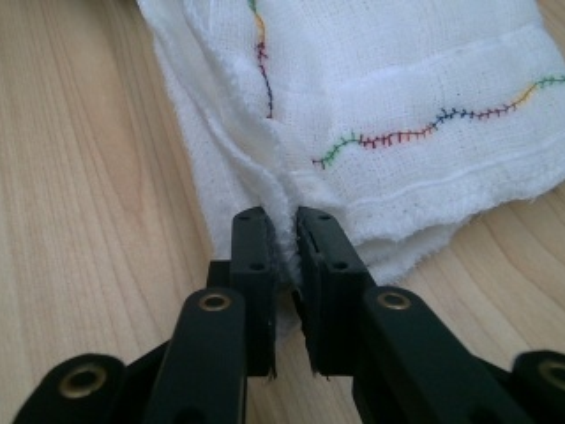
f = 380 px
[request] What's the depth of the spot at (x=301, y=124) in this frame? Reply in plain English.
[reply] The spot at (x=301, y=124) is at a depth of 11 cm.
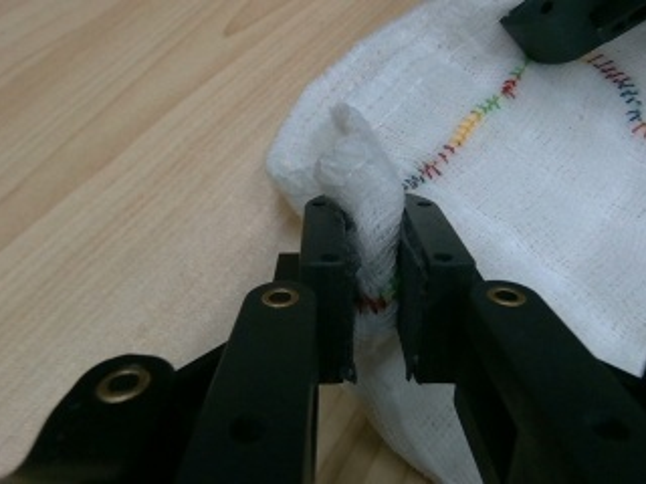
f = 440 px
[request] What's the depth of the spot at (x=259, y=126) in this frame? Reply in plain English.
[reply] The spot at (x=259, y=126) is at a depth of 13 cm.
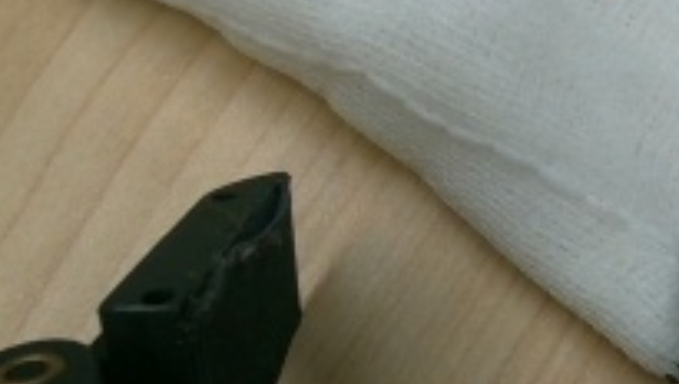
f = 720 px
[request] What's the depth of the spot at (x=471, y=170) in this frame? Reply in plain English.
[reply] The spot at (x=471, y=170) is at a depth of 11 cm.
